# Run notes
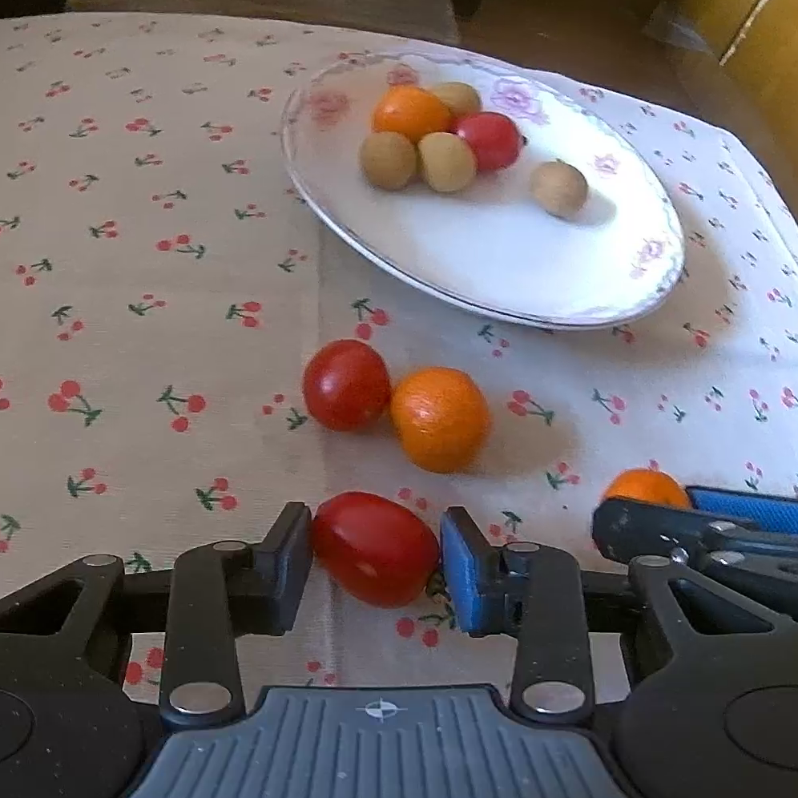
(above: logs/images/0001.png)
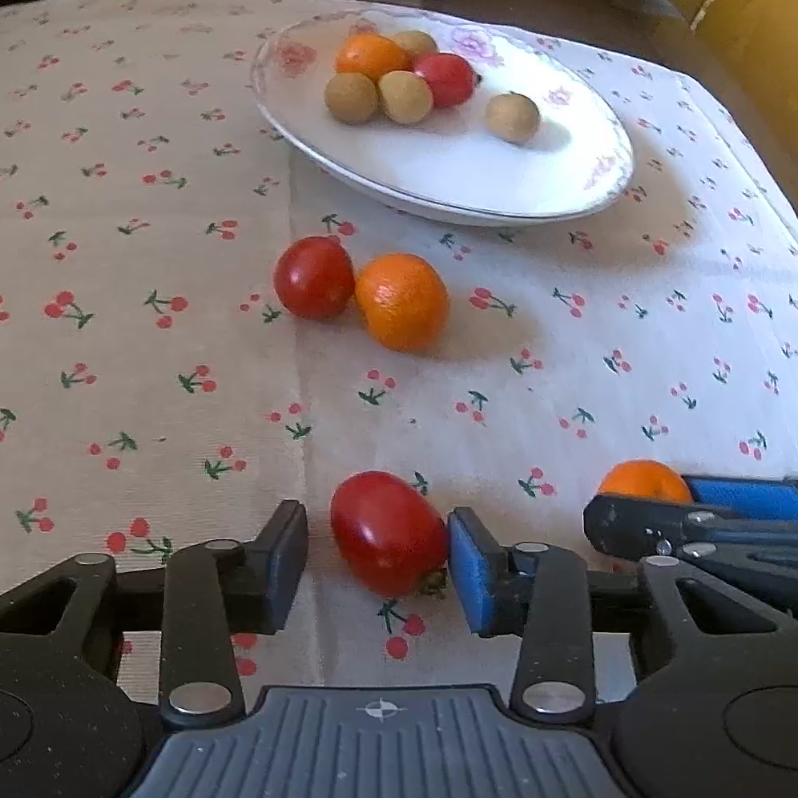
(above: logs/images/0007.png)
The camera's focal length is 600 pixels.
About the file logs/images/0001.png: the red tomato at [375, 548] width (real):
33 millimeters
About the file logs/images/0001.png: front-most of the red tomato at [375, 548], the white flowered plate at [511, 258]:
The red tomato
